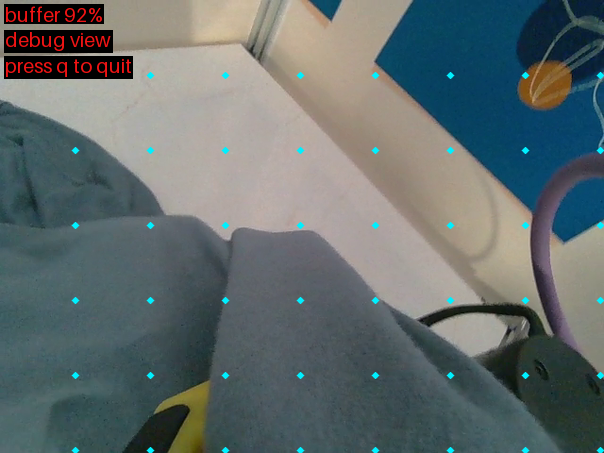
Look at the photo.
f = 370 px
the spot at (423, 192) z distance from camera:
25.9 inches
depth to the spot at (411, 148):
25.3 inches
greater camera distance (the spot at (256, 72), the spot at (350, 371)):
the spot at (256, 72)
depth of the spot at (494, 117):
21.3 inches
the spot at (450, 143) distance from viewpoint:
23.4 inches
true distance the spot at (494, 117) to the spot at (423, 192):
6.6 inches
